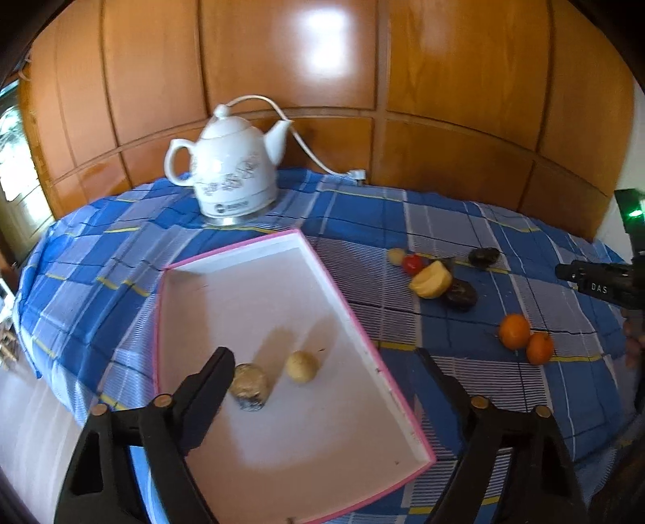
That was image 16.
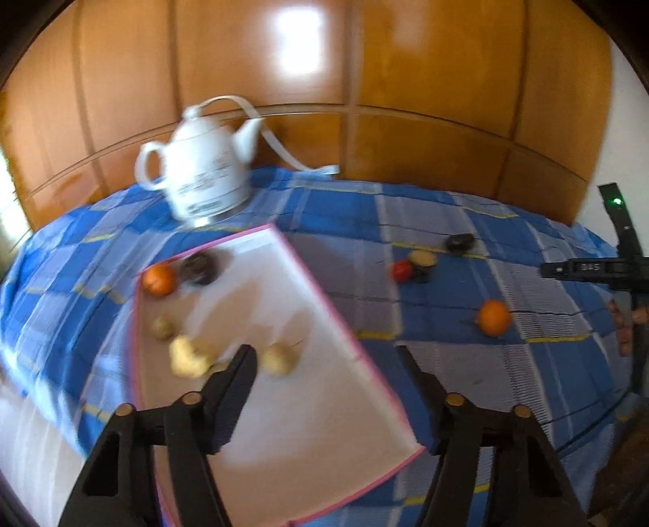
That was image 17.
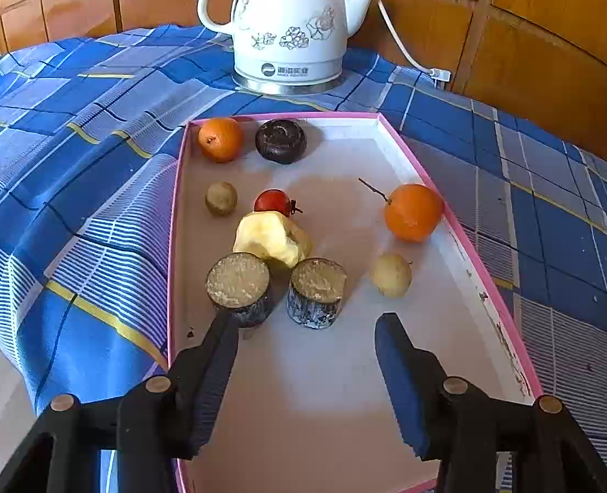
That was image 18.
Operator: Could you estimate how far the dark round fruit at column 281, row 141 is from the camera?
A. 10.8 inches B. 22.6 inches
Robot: A. 10.8 inches
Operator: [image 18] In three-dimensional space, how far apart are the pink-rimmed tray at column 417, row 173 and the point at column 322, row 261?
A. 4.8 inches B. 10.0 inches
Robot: A. 4.8 inches
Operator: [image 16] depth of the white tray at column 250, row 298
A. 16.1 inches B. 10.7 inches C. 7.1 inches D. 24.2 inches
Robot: B. 10.7 inches
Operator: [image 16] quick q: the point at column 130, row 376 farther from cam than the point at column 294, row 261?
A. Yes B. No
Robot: B. No
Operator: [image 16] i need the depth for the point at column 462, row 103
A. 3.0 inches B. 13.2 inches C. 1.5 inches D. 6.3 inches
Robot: B. 13.2 inches
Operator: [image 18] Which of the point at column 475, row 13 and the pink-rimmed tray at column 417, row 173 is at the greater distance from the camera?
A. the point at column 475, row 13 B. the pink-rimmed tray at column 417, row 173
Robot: A. the point at column 475, row 13
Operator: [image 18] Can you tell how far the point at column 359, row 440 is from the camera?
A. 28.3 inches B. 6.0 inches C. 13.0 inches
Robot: B. 6.0 inches
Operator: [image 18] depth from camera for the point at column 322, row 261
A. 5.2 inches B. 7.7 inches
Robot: B. 7.7 inches
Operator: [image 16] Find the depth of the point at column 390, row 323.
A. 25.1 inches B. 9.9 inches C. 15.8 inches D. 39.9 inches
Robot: B. 9.9 inches
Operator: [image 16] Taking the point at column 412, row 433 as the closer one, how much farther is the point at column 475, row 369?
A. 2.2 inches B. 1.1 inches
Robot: A. 2.2 inches
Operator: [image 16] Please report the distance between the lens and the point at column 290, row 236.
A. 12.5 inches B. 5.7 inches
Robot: A. 12.5 inches
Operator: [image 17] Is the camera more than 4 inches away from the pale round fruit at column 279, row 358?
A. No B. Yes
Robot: B. Yes
